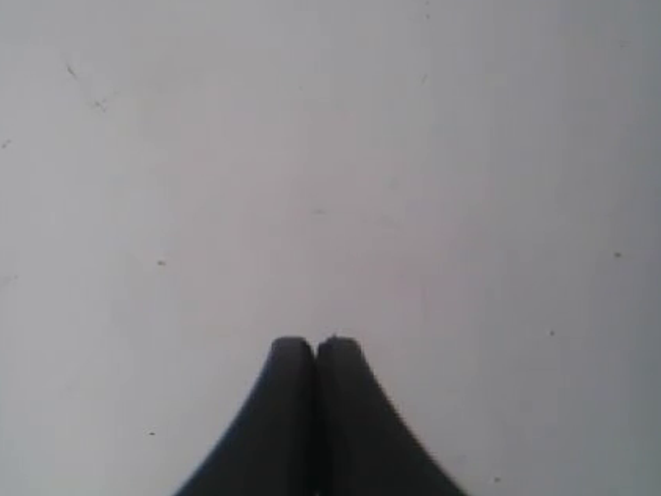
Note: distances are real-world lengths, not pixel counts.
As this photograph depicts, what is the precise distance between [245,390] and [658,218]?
0.162 metres

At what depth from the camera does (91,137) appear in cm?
27.7

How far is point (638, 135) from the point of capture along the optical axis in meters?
0.286

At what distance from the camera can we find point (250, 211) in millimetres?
281

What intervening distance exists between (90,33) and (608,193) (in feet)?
0.650

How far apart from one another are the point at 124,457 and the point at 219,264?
7.6 cm

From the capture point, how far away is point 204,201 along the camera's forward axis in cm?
28.0

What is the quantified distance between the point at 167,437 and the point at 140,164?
99 millimetres

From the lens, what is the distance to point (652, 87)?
0.938 ft

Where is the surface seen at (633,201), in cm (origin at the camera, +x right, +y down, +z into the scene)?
(11.0, -1.7, 28.7)

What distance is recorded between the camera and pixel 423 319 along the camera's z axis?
0.937 ft

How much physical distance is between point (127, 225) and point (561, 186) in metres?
0.159

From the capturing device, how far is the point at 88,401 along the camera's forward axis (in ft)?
0.921

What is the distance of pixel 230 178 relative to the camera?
28.0 cm

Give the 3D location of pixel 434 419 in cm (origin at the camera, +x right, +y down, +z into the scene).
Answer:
(3.7, 6.2, 28.7)

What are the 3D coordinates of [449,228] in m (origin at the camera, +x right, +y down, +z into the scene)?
(0.044, -0.007, 0.285)

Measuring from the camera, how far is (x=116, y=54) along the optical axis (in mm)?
276
